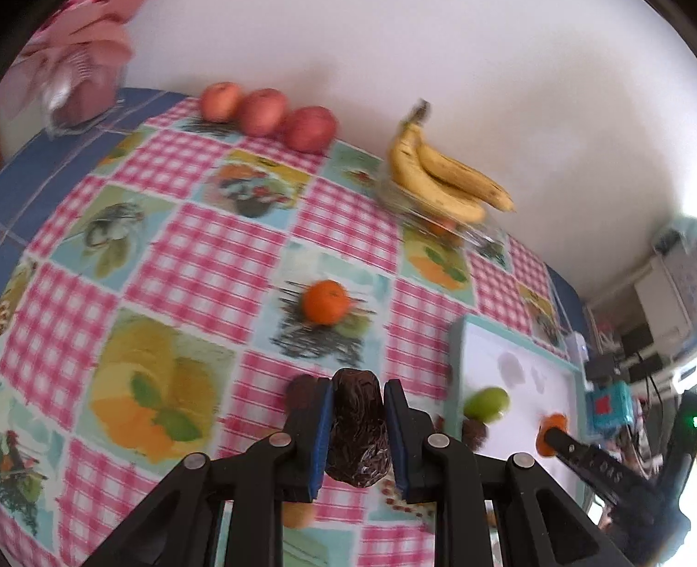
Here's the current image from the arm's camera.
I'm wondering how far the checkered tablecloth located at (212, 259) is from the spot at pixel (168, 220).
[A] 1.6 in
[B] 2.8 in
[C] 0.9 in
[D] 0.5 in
B
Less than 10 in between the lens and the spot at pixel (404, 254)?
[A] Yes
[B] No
B
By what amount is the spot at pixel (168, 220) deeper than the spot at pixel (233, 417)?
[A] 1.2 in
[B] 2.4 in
B
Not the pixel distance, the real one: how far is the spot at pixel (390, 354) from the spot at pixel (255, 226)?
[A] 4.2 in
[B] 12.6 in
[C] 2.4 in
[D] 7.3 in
D
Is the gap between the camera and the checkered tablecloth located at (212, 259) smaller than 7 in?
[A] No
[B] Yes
A
